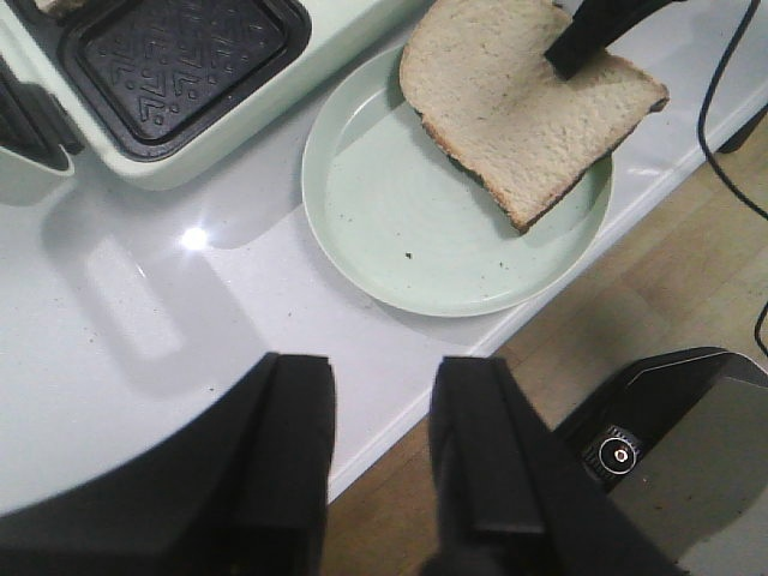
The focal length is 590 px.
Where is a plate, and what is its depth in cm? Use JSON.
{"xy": [406, 225], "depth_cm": 36.5}
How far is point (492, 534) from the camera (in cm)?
7.1
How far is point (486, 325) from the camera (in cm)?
34.5
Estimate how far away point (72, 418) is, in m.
0.36
